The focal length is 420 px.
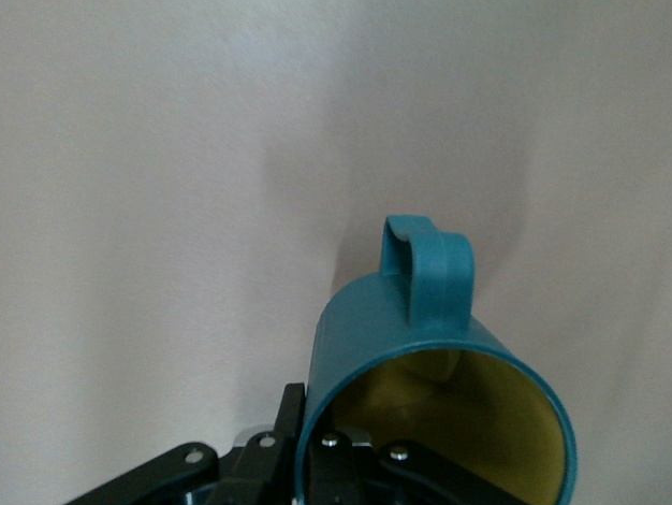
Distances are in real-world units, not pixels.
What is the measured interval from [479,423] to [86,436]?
0.22 meters

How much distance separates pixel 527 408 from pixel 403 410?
65 millimetres

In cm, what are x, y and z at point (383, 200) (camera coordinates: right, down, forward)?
(2.5, -2.7, 21.5)

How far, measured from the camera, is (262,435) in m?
0.12

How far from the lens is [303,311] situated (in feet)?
0.74

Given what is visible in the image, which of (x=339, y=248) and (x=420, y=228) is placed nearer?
(x=420, y=228)

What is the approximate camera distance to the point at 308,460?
11.6 cm

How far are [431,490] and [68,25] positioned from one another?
9.16 inches

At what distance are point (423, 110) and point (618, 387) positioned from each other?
19.9 centimetres

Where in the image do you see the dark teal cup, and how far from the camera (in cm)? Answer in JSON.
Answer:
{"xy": [421, 359], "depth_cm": 20.1}

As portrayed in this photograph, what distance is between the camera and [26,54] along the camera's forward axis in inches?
7.47

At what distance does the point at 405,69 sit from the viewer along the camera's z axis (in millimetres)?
199

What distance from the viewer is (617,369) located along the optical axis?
0.791 feet

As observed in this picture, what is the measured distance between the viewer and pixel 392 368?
202 millimetres

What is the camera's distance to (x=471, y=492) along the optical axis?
0.305 ft

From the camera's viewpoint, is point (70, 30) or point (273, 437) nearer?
point (273, 437)

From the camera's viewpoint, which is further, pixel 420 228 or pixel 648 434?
pixel 648 434

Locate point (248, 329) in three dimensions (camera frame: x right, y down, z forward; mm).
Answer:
(-48, 42, 227)
